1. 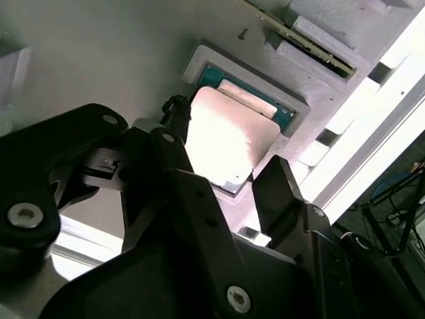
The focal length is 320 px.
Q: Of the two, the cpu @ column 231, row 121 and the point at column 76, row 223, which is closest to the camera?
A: The cpu @ column 231, row 121.
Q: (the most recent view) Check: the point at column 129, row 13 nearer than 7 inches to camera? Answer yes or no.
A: Yes.
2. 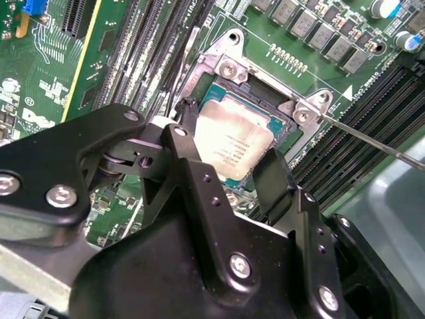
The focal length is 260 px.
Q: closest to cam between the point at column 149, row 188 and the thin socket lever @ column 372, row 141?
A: The point at column 149, row 188.
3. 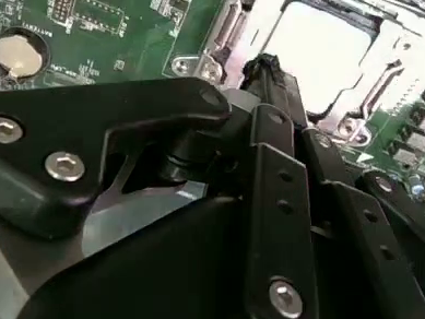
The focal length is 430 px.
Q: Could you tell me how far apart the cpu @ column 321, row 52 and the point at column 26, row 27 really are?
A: ~5.2 inches.
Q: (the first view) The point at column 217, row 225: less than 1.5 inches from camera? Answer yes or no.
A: No.
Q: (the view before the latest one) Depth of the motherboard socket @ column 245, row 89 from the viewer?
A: ~5.4 inches.
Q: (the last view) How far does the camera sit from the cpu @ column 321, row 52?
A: ~7.3 inches.
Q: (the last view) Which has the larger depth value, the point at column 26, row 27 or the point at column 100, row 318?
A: The point at column 26, row 27.
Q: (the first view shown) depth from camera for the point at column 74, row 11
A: ~5.3 inches.
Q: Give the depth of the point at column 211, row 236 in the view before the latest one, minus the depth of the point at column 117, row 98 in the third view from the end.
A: -3.6 inches.
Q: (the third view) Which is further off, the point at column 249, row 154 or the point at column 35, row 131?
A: The point at column 249, row 154.
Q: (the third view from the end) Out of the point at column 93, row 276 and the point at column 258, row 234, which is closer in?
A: The point at column 93, row 276.
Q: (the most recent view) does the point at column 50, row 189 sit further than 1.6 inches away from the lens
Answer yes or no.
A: Yes.
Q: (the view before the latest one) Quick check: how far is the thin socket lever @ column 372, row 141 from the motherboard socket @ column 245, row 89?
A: ~3.1 inches.
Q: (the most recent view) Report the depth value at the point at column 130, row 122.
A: ~3.6 inches.
